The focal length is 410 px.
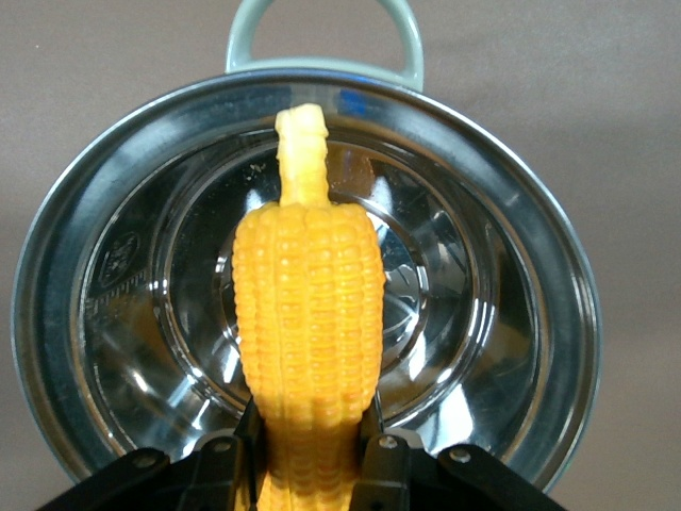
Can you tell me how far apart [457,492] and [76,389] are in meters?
0.18

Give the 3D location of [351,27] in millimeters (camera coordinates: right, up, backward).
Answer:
(5, 140, -248)

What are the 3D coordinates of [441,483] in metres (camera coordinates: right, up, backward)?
(0.025, -0.059, -0.106)

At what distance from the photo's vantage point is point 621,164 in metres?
0.26

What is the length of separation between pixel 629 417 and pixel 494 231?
9.70 inches

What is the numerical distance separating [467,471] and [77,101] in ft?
1.02

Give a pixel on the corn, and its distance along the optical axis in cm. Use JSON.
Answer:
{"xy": [310, 341], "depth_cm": 12.4}

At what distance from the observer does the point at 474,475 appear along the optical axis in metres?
0.10

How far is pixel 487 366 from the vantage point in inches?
8.57

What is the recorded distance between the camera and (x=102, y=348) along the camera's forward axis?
7.89 inches

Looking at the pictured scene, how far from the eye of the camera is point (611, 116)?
25.6 centimetres

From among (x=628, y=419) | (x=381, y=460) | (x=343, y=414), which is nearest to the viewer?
(x=381, y=460)

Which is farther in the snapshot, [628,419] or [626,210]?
[628,419]

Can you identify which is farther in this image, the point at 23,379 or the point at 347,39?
the point at 347,39

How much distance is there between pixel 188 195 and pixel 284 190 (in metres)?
0.09

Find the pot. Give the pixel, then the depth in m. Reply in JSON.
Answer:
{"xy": [532, 352], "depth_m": 0.181}

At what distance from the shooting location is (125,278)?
205 mm

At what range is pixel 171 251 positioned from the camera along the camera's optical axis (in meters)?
0.23

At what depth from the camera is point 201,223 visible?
0.23 metres
